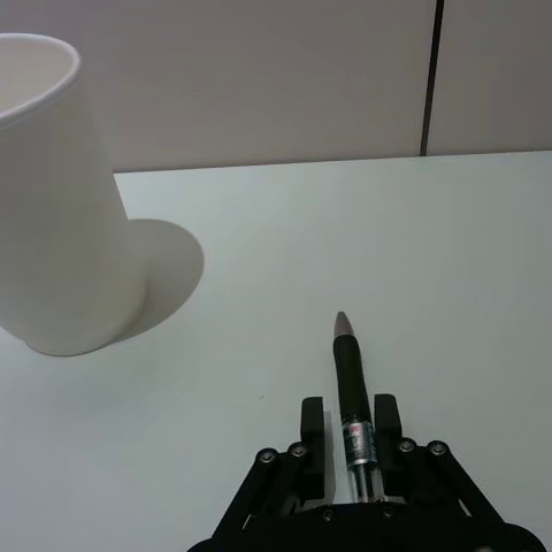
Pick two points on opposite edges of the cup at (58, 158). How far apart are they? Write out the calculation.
Actual span ≈ 13.3 cm
Opposite edges: (58, 40), (58, 354)
Span in the image = 354 - 40 = 314 px
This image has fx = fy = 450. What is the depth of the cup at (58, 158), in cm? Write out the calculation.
Distance = focal length · actual span / span in the image = 450 · 13.3 / 314 = 19.1 cm
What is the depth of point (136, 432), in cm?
19.2
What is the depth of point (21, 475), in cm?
18.3
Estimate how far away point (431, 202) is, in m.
0.276
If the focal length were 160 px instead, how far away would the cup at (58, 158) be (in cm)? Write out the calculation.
Distance = focal length · actual span / span in the image = 160 · 13.3 / 314 = 6.8 cm
